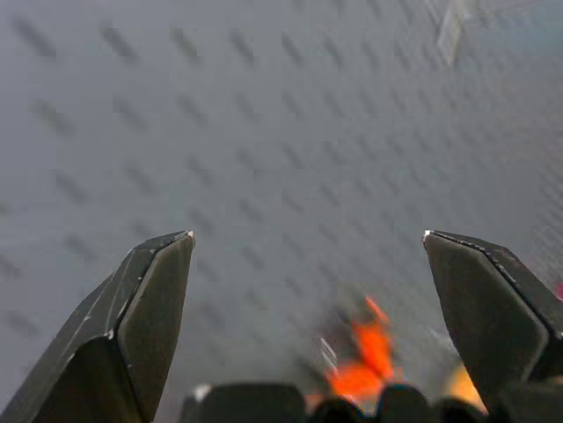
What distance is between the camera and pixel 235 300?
18.0cm

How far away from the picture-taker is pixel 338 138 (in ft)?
0.62

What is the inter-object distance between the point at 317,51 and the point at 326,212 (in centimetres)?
8.4

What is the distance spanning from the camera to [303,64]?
16.8 centimetres

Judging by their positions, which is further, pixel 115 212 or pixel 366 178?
pixel 366 178

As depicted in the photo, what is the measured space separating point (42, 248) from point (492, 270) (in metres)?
0.15

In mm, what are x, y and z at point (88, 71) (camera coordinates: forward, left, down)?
(126, 71, -53)

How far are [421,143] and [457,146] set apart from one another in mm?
38

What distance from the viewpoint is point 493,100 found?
25.1cm

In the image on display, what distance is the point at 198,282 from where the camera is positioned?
0.548ft

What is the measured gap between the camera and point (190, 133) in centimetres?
15.0

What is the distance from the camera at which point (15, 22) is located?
113 millimetres

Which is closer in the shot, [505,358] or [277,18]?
[505,358]

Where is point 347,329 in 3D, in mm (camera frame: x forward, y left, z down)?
(225, -43, 74)

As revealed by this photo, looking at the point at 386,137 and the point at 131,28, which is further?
the point at 386,137

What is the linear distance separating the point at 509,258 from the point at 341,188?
124mm

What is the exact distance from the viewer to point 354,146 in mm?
196

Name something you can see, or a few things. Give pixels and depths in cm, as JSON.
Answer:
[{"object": "pliers", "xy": [365, 353], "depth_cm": 19.8}]
